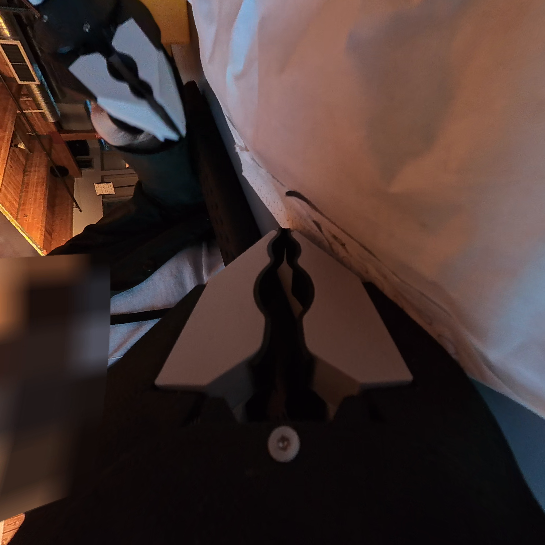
Please tell me the depth of the spot at (435, 285) as seen from the camera. [centimetres] A rough figure will do. Return JSON. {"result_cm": 7}
Please tell me the depth of the spot at (491, 384) as seen from the camera. [centimetres] A rough figure will do. Return JSON. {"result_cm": 6}
Please tell me the depth of the paper bag located at (402, 109) as seen from the camera. [centimetres] A rough figure will do. Return JSON. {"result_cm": 7}
Please tell me the depth of the spot at (286, 39) as seen from the camera. [centimetres] A rough figure will do. Return JSON. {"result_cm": 9}
